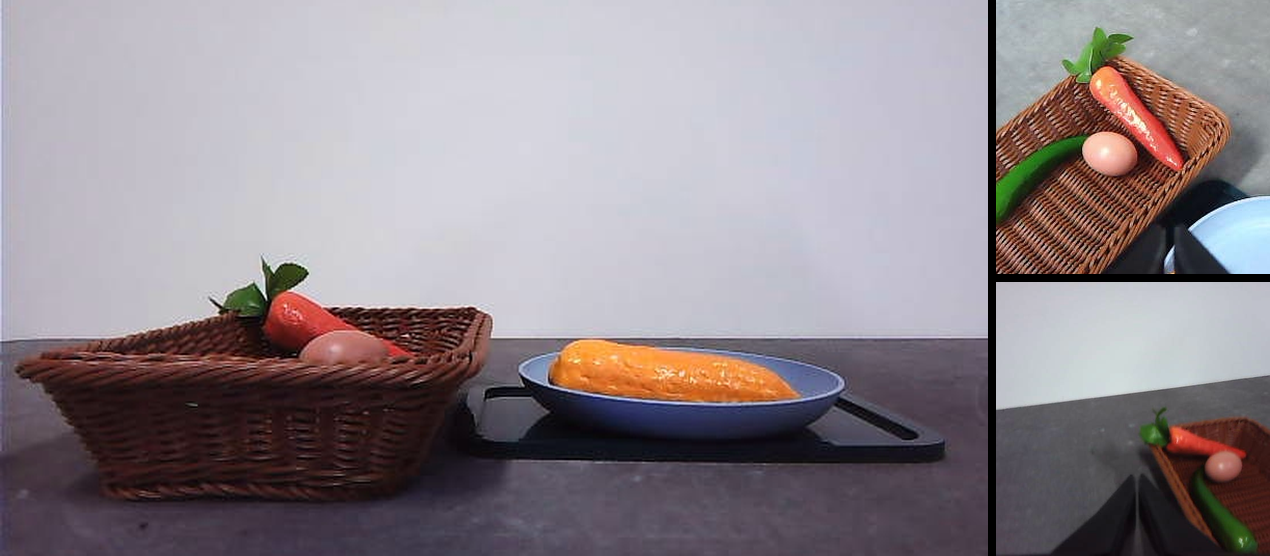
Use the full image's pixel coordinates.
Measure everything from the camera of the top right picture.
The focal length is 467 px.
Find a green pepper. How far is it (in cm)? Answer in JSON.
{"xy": [1025, 180], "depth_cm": 46.6}
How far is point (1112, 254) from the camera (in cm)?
37.1
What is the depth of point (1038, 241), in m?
0.451
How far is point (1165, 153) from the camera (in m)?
0.460
